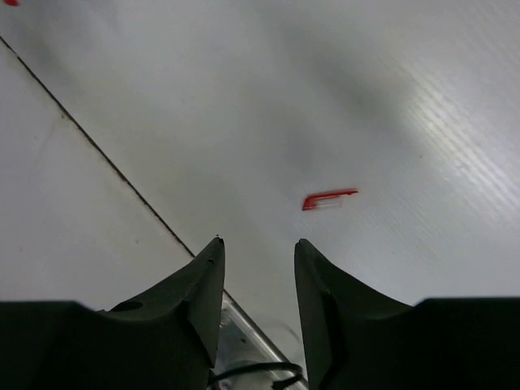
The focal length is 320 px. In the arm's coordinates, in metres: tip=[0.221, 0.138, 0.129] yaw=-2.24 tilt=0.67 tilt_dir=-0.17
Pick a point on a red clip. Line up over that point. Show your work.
Red clip: pixel (313, 201)
Spot straight below the gripper: (320, 180)
Error right in the picture ~ -0.005 m
Error up in the picture ~ -0.019 m
Picture right, in the arm's axes = (cos(yaw), sin(yaw)) = (cos(-2.24), sin(-2.24)) = (-0.620, -0.784)
Picture up, in the arm's axes = (-sin(yaw), cos(yaw)) = (0.784, -0.620)
Move = error right * picture right + error up * picture up = -0.005 * (-0.620, -0.784) + (-0.019) * (0.784, -0.620) = (-0.012, 0.016) m
Target = tip + move = (0.221, 0.138) + (-0.012, 0.016) = (0.209, 0.154) m
Length of the move = sqrt((-0.012)**2 + 0.016**2) = 0.02000 m
Lined up before moving (within 0.02 m)? 0.02000 >= 0.02, so no
